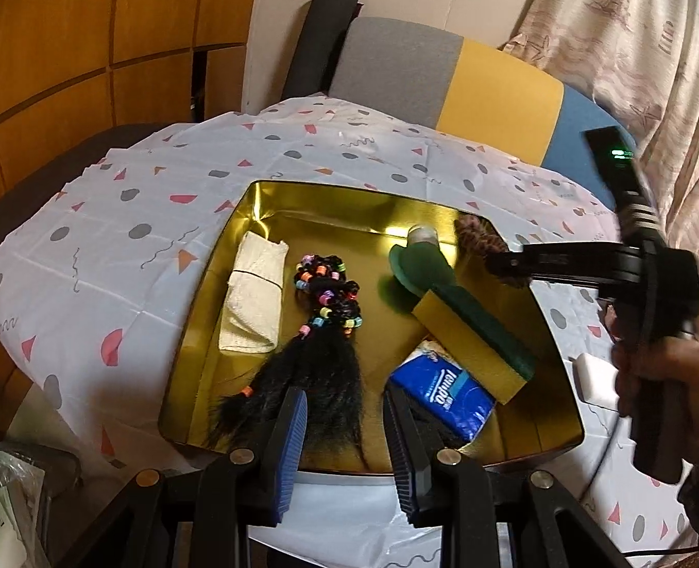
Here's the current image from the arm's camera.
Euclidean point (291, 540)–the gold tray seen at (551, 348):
9.5 in
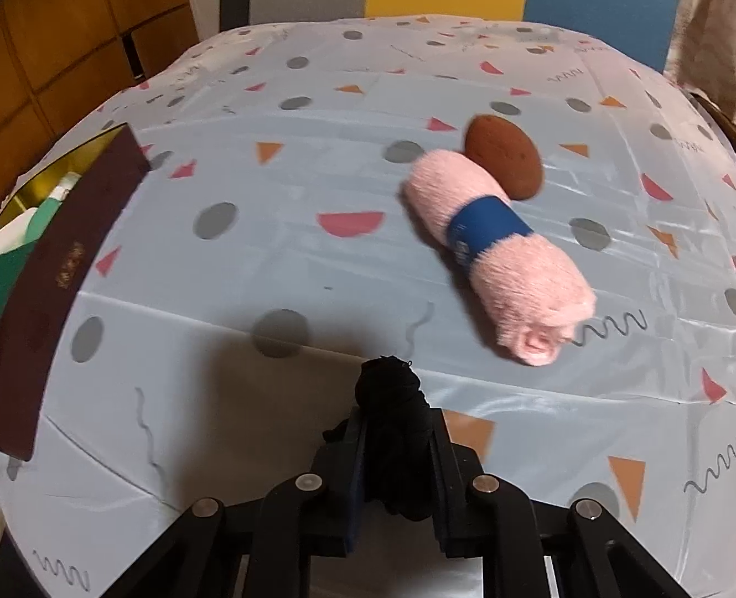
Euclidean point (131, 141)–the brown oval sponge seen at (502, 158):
11.6 in
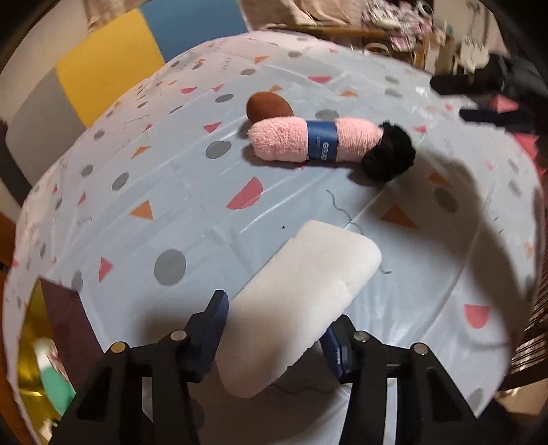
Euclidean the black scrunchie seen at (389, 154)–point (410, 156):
1.2 in
